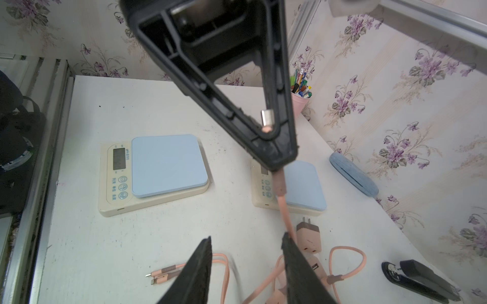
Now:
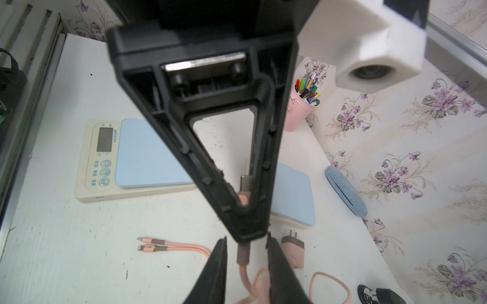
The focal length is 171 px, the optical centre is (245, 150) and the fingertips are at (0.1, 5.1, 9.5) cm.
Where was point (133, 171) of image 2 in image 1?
[147, 181]
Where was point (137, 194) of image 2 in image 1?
[154, 203]
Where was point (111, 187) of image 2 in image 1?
[130, 198]
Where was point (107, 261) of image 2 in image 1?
[135, 265]
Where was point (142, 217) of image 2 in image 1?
[161, 223]
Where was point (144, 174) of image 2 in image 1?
[157, 183]
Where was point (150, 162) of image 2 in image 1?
[161, 172]
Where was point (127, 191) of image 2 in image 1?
[144, 200]
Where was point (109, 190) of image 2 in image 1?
[128, 201]
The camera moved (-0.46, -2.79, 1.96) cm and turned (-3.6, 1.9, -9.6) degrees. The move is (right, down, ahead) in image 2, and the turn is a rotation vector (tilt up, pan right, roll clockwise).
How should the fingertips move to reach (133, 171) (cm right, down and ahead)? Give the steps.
In image 1: (147, 181)
Lens distortion: small
Without the rotation = (147, 181) rotated by (3.6, -1.9, 9.6) degrees = (137, 153)
Parallax in y = 153 - 171 = -18 px
Pixels from centre = 153 - 150 = 3 px
Depth = (focal length * move down - pixels from centre * move ahead) / parallax = (171 * (-2.79) - 3 * 1.96) / (-18) = (-477.09 - 5.88) / (-18) = -482.97 / (-18) = 26.8 cm
Right of the camera: about -17.6 cm
Down from the camera: about 3.0 cm
Offset = (right, down, depth) - fingertips = (-17.6, 3.0, 26.8) - (0.1, 5.1, 9.5) = (-17.7, -2.1, 17.3) cm
Would the fingertips close on that exact spot? no
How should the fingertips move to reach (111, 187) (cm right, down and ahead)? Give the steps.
In image 1: (130, 198)
Lens distortion: small
Without the rotation = (130, 198) rotated by (3.6, -1.9, 9.6) degrees = (117, 167)
Parallax in y = 167 - 187 = -20 px
Pixels from centre = 167 - 150 = 17 px
Depth = (focal length * move down - pixels from centre * move ahead) / parallax = (171 * (-2.79) - 17 * 1.96) / (-20) = (-477.09 - 33.32) / (-20) = -510.41 / (-20) = 25.5 cm
Right of the camera: about -20.0 cm
Down from the camera: about 5.0 cm
Offset = (right, down, depth) - fingertips = (-20.0, 5.0, 25.5) - (0.1, 5.1, 9.5) = (-20.1, -0.1, 16.0) cm
Would the fingertips close on that exact spot? no
